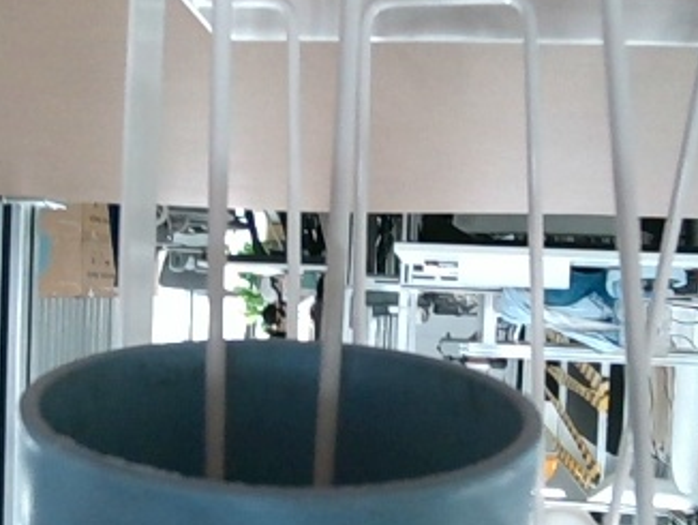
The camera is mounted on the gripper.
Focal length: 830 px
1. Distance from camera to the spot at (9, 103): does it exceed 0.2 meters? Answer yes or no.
yes
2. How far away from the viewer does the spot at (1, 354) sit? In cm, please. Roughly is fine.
Approximately 85 centimeters.
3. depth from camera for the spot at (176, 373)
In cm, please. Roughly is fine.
The spot at (176, 373) sits about 14 centimeters away.
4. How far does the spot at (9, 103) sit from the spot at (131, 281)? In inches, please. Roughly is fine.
Roughly 11 inches.
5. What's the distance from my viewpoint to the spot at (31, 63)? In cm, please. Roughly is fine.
Estimated at 34 centimeters.
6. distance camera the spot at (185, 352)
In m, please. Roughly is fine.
Roughly 0.14 meters from the viewpoint.
